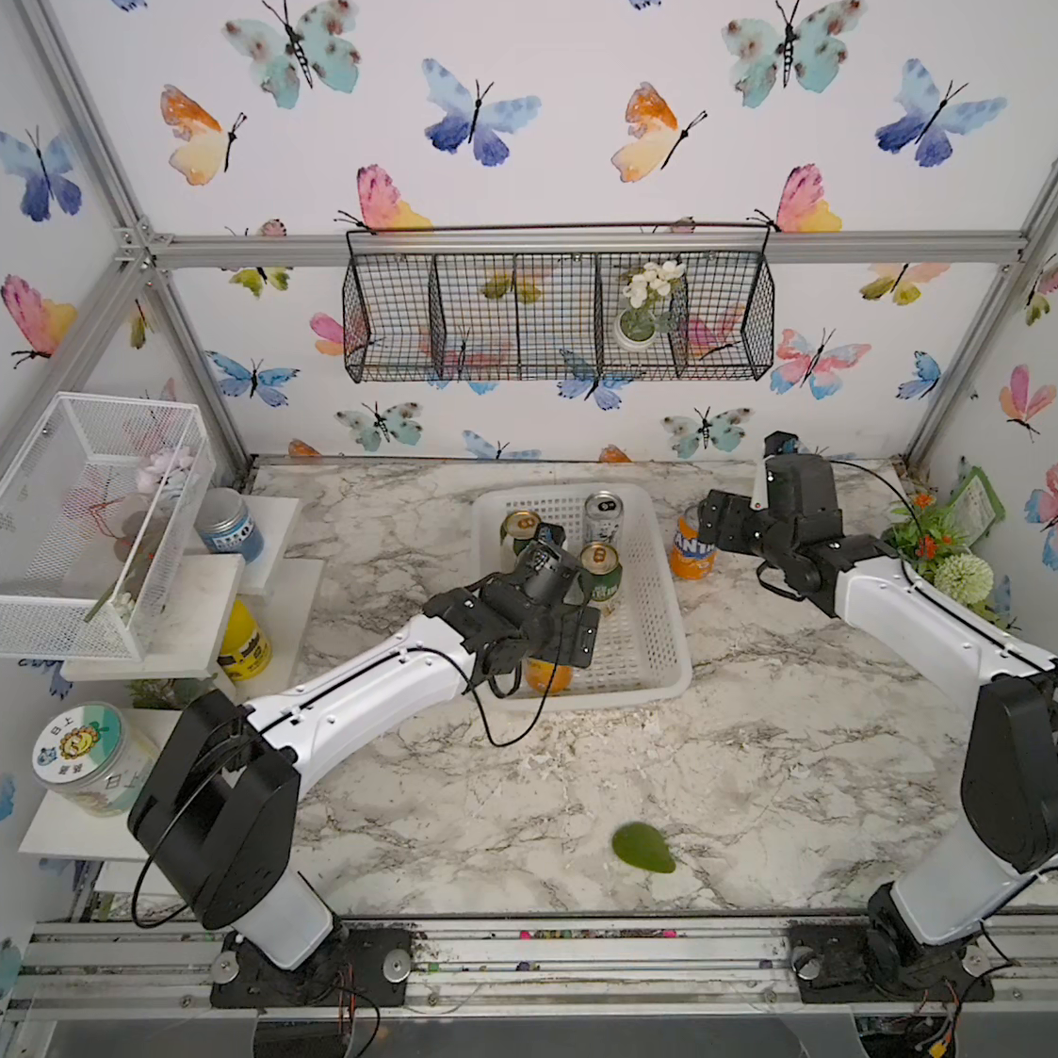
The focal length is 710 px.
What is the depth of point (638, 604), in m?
1.044
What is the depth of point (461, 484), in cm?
120.2
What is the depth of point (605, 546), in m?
0.973
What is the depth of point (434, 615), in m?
0.598
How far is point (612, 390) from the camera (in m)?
1.158
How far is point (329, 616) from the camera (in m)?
1.038
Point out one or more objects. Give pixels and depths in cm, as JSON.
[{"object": "silver drink can", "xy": [603, 510], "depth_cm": 97.5}, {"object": "potted flower plant", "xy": [918, 533], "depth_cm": 92.6}, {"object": "white flowers in vase", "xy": [649, 289], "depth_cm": 90.5}]
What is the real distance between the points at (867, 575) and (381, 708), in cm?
42.8
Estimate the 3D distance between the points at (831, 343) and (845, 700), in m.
0.534
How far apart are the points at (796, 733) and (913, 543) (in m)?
0.289
